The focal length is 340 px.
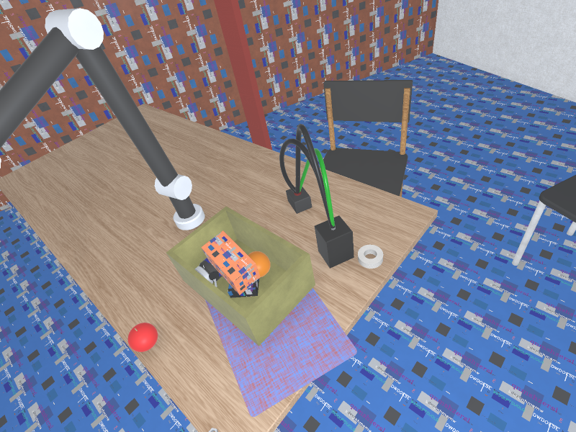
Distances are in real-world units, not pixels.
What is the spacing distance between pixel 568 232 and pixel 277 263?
5.815ft

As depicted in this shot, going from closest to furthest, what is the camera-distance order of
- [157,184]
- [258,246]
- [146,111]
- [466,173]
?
[258,246] → [157,184] → [146,111] → [466,173]

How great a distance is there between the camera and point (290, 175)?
120.1cm

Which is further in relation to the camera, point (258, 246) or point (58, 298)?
point (58, 298)

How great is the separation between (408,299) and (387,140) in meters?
1.456

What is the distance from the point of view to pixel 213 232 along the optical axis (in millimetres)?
931

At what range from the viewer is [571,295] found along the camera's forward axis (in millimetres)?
1594

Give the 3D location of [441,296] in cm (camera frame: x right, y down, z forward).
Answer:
(76.0, 39.7, 169.9)

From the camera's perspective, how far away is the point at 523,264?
175.0 cm

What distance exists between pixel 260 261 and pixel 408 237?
1.319 feet

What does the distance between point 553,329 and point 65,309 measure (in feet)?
8.328

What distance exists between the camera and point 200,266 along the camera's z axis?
883 mm

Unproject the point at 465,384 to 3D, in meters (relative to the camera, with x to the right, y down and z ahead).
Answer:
(0.724, 0.686, 1.402)

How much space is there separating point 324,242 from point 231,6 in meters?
1.231

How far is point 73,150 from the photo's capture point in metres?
1.622

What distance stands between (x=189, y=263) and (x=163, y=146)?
788mm

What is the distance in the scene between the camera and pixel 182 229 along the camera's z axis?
3.540ft

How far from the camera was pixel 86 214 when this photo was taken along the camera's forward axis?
1236mm

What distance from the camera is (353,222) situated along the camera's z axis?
0.989 meters

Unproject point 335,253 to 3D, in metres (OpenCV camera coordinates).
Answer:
(0.119, 0.094, 0.855)

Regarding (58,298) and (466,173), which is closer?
(58,298)

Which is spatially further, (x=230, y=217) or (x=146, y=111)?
(x=146, y=111)

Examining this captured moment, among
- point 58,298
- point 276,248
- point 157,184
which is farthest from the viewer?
point 58,298
